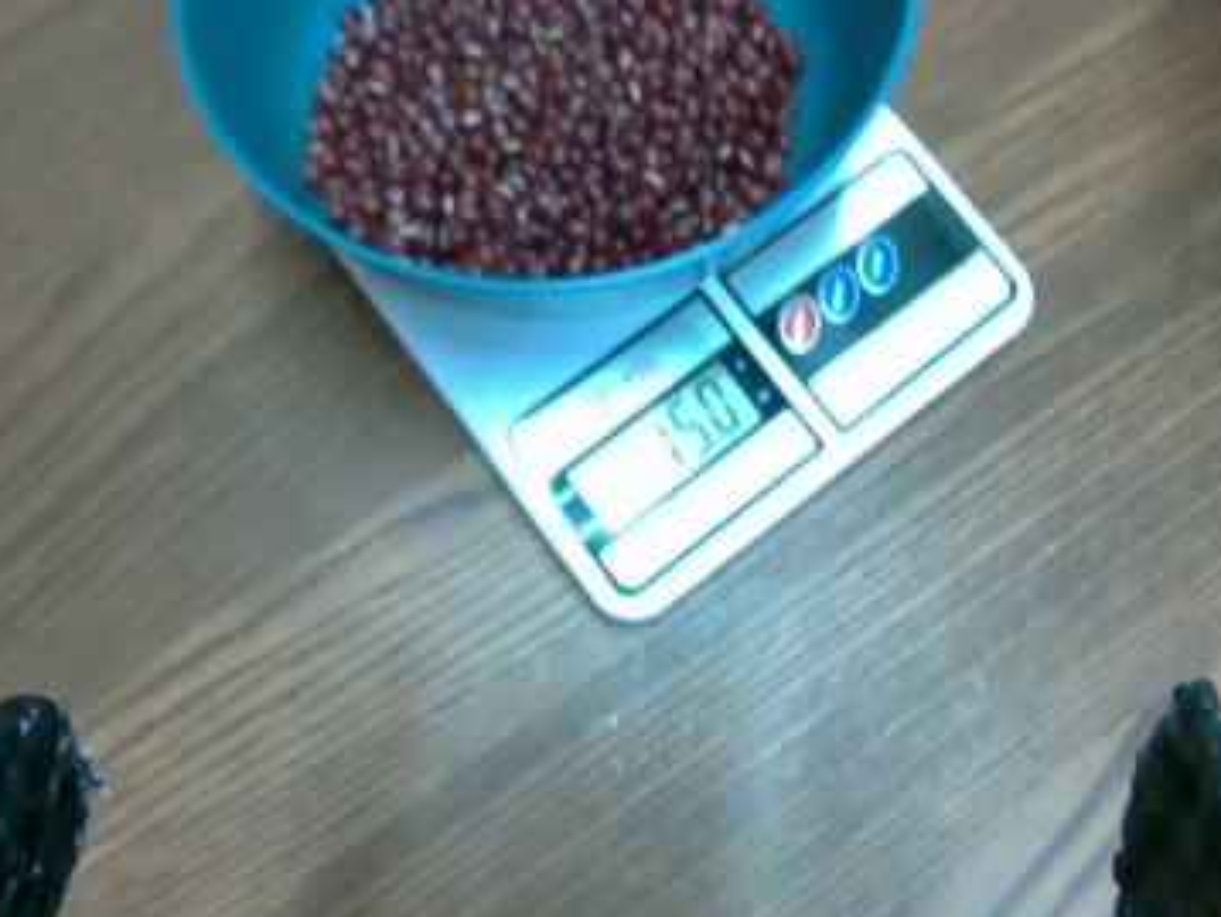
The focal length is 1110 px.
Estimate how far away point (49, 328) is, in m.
0.33
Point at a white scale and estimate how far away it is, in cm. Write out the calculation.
Pixel: (666, 407)
Edge pixels: (486, 452), (915, 137)
Size in pixels = √((915 - 486)² + (452 - 137)²) = 532 px
True size ≈ 15.2 cm
Distance = focal length × true size / size in pixels = 1110 × 15.2 / 532 = 31.7 cm
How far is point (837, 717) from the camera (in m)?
0.29
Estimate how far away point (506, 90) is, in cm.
29.4
